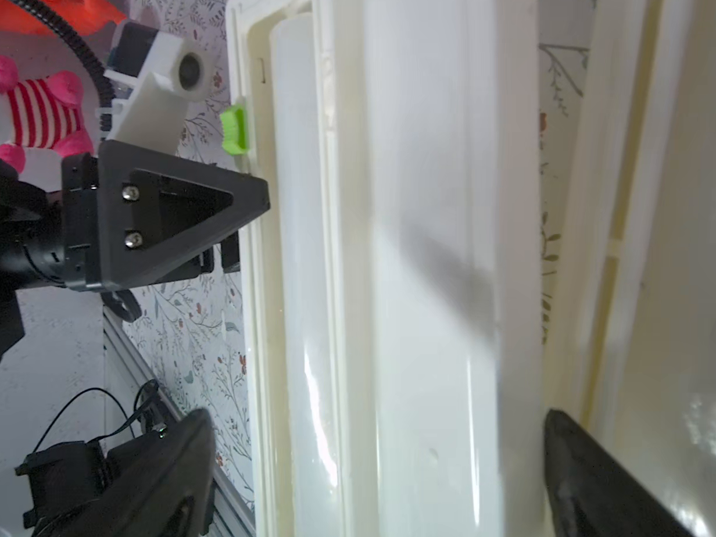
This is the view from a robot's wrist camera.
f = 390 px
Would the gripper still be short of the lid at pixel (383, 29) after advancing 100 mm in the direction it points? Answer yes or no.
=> no
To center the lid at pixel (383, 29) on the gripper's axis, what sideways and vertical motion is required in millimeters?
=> 1 mm right and 81 mm up
